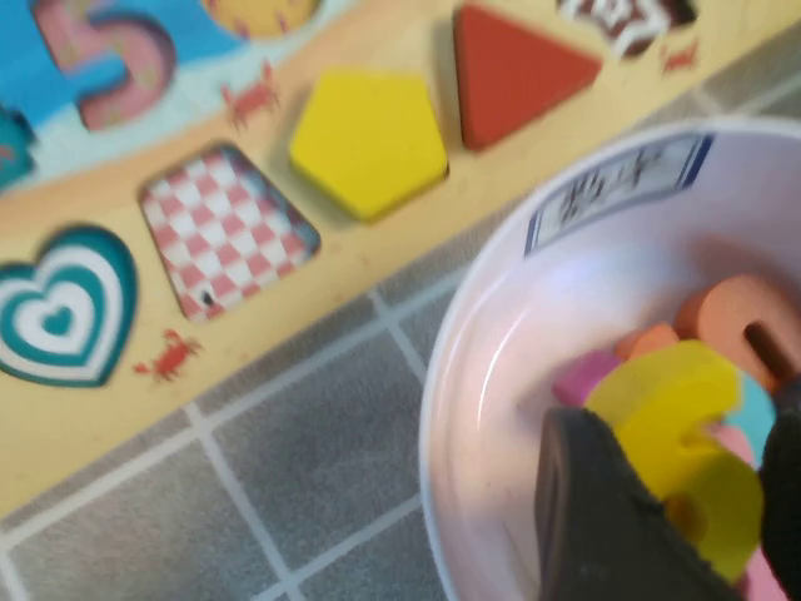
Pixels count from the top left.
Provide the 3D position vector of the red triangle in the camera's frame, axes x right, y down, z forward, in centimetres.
[2.7, -5.6, 18.3]
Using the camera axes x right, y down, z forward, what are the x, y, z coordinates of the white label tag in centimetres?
[4.9, -2.7, 15.0]
